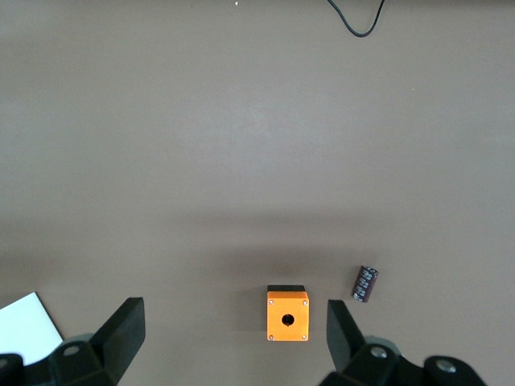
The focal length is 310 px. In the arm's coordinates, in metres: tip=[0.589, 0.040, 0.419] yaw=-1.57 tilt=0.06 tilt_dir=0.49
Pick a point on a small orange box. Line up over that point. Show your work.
Small orange box: at (286, 303)
Where the gripper would land: (257, 211)
Gap right in the image ≈ 0.049 m
Gap up in the image ≈ -0.153 m
Image right, in the arm's axes = (cos(yaw), sin(yaw)) = (cos(-1.57), sin(-1.57)) = (0.001, -1.000)
Image up, in the arm's axes = (-sin(yaw), cos(yaw)) = (1.000, 0.001)
Move = gap right × image right + gap up × image up = 0.049 × (0.001, -1.000) + (-0.153) × (1.000, 0.001) = (-0.153, -0.049) m
Target = tip + move = (0.589, 0.040) + (-0.153, -0.049) = (0.436, -0.009) m
Distance to move = √((-0.153)² + (-0.049)²) = 0.161 m
Lined up before the move (within 0.02 m)? 0.161 ≥ 0.02, so no
